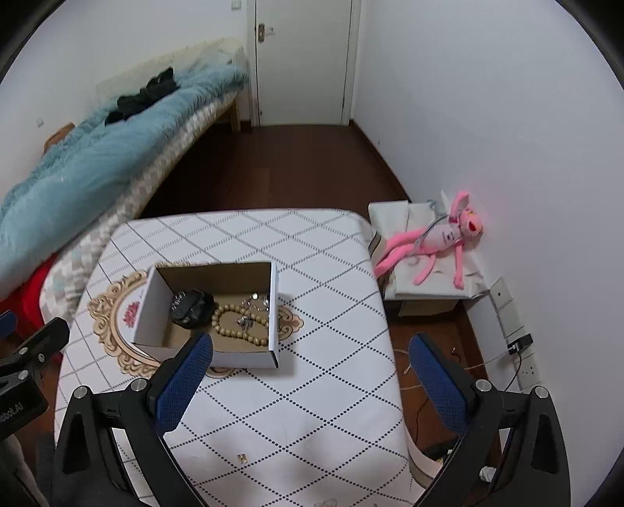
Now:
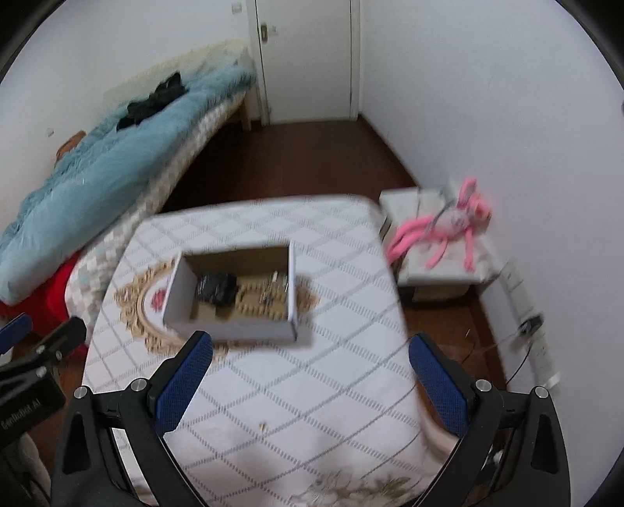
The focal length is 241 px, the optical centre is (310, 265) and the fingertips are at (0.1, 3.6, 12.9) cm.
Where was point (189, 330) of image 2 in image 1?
[162, 353]
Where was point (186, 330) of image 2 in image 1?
[158, 352]
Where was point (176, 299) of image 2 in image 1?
[149, 315]
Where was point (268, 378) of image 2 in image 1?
[247, 407]
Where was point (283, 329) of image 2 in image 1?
[263, 356]
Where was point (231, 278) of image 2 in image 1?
[208, 296]
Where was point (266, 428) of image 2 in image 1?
[246, 459]
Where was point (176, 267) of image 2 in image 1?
[150, 280]
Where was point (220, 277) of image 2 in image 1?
[196, 294]
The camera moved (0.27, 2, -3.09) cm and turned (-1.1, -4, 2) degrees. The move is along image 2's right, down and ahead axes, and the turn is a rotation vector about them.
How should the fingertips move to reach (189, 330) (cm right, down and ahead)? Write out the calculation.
Match in image 1: (162, 353)
Lens distortion: too large to triangulate
Depth ≈ 27.9 cm
Right of the camera ≈ -15.8 cm
Down from the camera ≈ 8.6 cm
From the fingertips = (right, down, depth) − fingertips = (-15.8, 8.6, 27.9) − (0.1, 3.6, 12.9) = (-15.9, 5.0, 15.0) cm
Between the fingers? no
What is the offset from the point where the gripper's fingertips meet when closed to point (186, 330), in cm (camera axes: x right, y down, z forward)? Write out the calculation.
Match in image 1: (158, 352)
Lens distortion: too large to triangulate
Depth ≈ 27.9 cm
Right of the camera ≈ -16.3 cm
Down from the camera ≈ 8.6 cm
From the fingertips = (right, down, depth) − fingertips = (-16.3, 8.6, 27.9) − (0.1, 3.6, 12.9) = (-16.4, 5.0, 15.0) cm
Between the fingers? no
